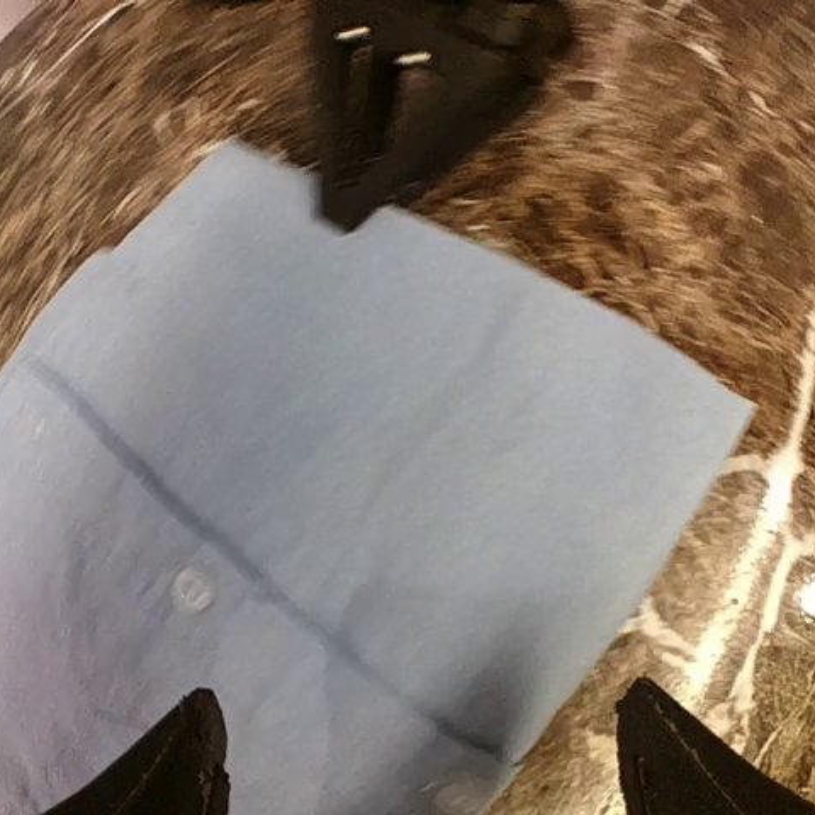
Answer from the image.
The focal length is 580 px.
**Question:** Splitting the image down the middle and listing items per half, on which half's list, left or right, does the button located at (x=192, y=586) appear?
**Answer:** left

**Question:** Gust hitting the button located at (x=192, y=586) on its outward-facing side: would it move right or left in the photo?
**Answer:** right

